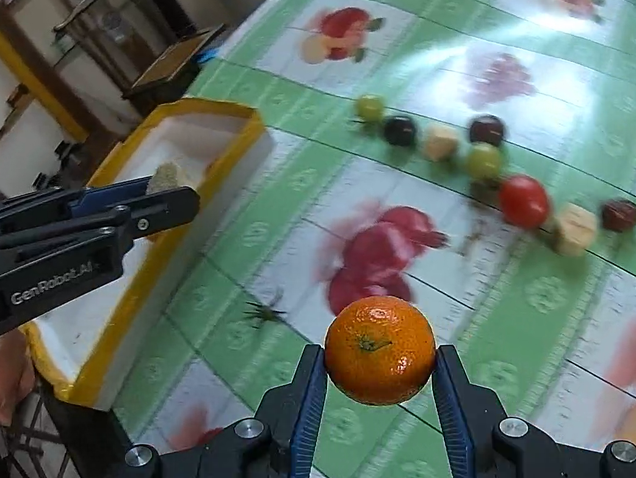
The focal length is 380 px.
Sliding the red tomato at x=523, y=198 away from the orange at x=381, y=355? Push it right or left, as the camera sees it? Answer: right
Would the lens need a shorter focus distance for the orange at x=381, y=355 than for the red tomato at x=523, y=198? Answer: yes
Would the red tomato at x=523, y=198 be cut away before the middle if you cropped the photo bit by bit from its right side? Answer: yes
